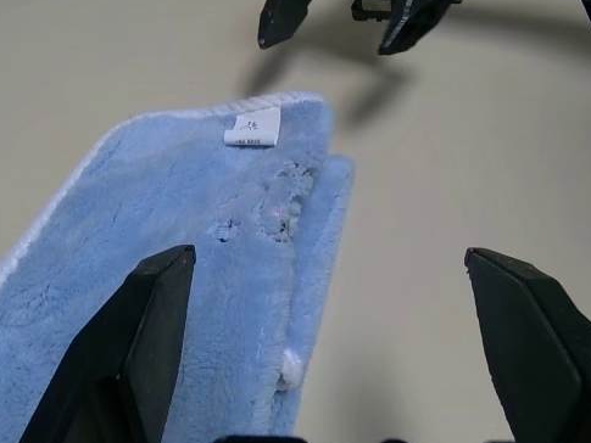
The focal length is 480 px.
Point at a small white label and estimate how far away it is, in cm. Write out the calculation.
Pixel: (250, 132)
Endpoints: (233, 127), (279, 127)
Apparent size = 279 - 233 = 46 px
Physical size: about 2.6 cm
Depth = focal length * physical size / apparent size = 480 * 2.6 / 46 = 27.1 cm
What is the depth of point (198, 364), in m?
0.186
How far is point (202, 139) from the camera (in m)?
0.266
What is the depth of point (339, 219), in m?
0.242
